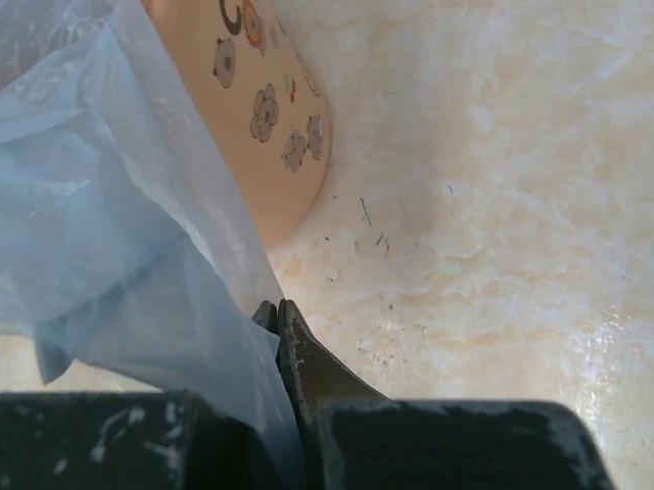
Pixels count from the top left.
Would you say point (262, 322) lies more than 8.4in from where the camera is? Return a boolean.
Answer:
False
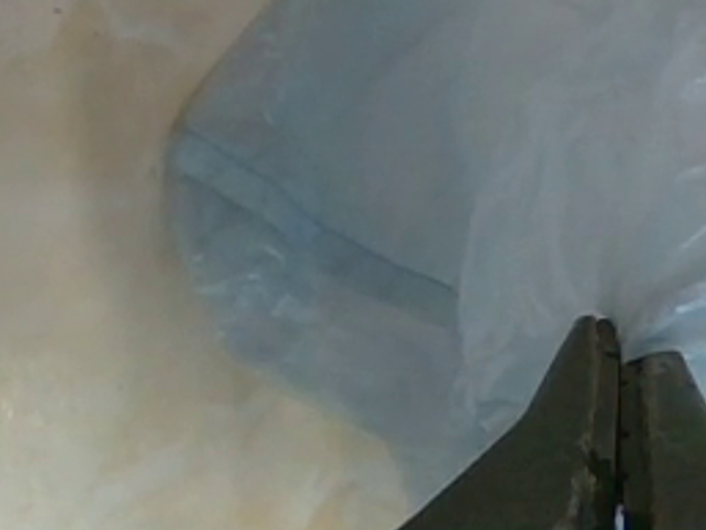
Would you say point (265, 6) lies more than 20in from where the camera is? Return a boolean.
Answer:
False
